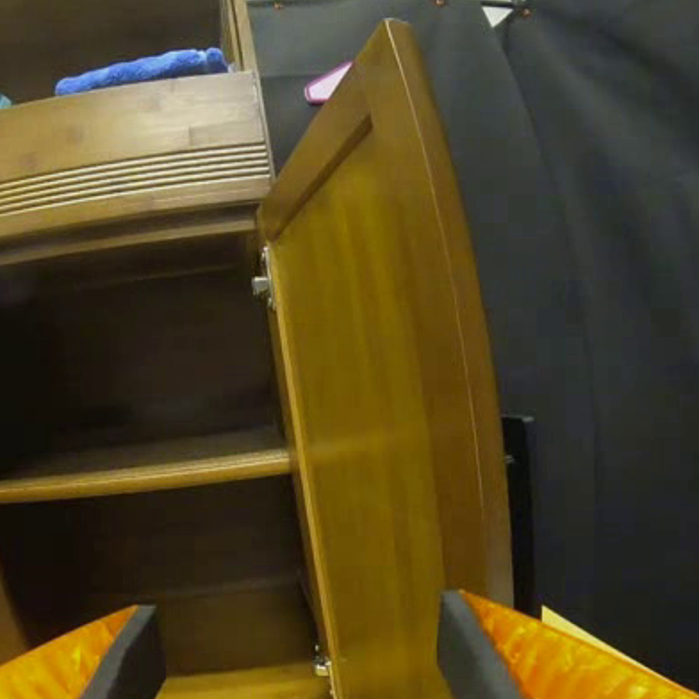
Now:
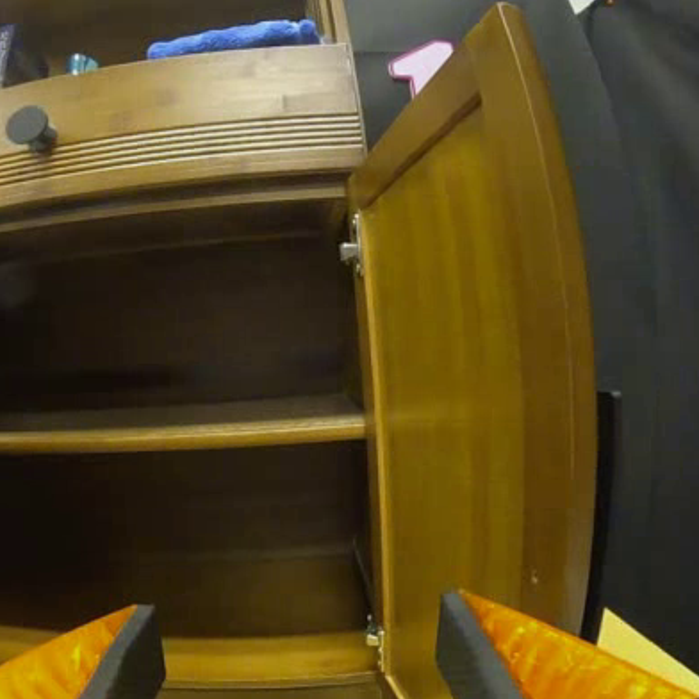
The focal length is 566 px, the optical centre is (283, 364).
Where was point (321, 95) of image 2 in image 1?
[228, 125]
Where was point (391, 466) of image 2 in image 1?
[316, 499]
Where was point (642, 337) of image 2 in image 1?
[572, 345]
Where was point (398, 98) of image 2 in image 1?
[305, 124]
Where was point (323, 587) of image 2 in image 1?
[270, 619]
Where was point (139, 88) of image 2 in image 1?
[47, 126]
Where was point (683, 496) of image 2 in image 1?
[629, 498]
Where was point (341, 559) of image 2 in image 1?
[285, 590]
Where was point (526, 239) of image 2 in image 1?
[421, 274]
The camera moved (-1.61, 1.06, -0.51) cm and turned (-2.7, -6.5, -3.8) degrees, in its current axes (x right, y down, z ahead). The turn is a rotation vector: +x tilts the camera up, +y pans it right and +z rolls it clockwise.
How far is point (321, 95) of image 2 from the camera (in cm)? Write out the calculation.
In image 1: (228, 125)
Lens distortion: too large to triangulate
Depth by eye ≈ 44.5 cm
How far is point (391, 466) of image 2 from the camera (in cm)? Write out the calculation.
In image 1: (316, 499)
Lens distortion: too large to triangulate
Depth by eye ≈ 43.4 cm
